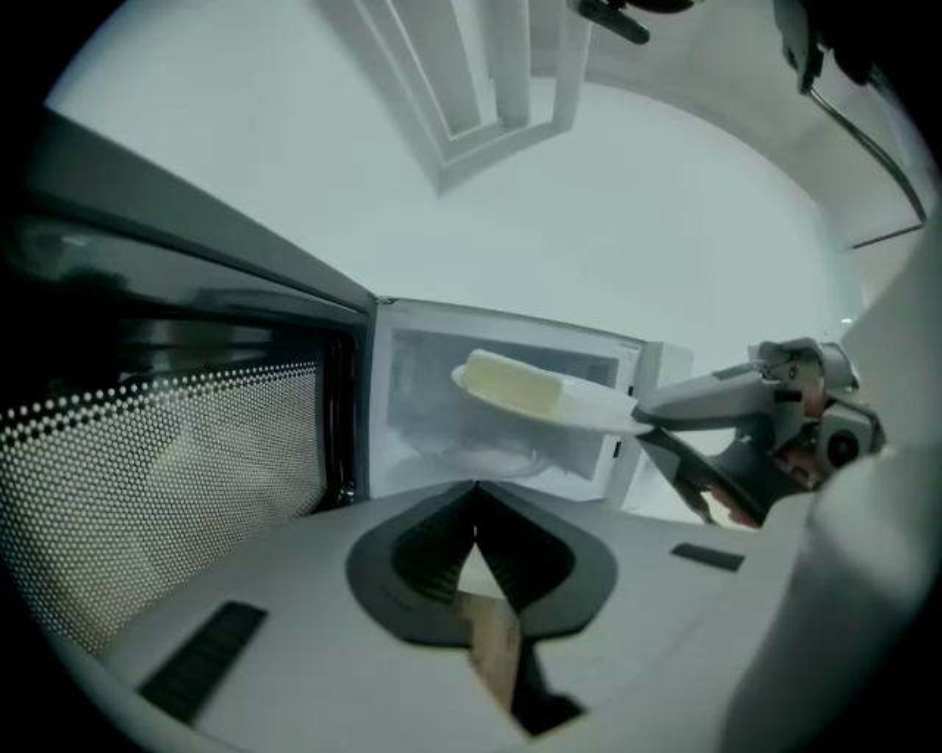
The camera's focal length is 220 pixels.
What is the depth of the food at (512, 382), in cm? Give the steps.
True size ≈ 2.3 cm
Edges: (505, 403), (519, 362)
Size in pixels = √((519 − 505)² + (403 − 362)²) = 43 px
Distance from the camera = focal length × true size / size in pixels = 220 × 2.3 / 43 = 11.8 cm
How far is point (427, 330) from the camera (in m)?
0.23
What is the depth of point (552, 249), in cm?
60.6
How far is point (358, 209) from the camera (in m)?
0.39
